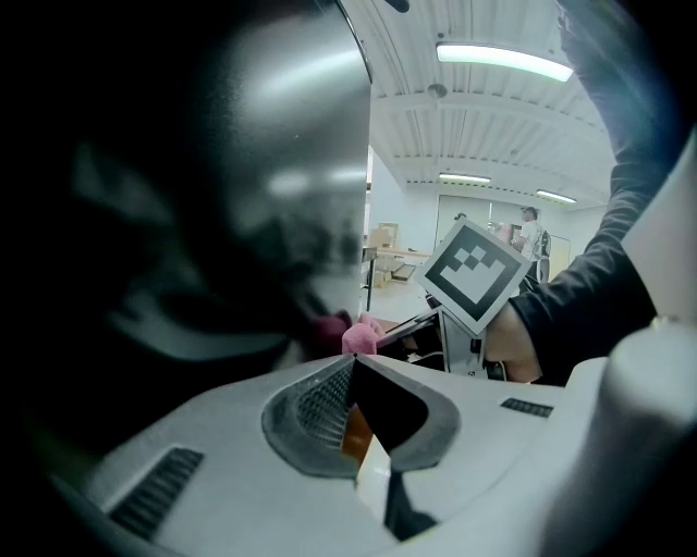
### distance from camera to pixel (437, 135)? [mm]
Around 2176 mm.

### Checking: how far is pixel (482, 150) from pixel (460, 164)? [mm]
Straight line: 716 mm.

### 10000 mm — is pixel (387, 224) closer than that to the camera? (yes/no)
yes

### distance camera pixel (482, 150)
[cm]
Maybe 218.4 cm.

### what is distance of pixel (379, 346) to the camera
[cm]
About 16.0 cm.

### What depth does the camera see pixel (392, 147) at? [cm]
It's 286.5 cm away.

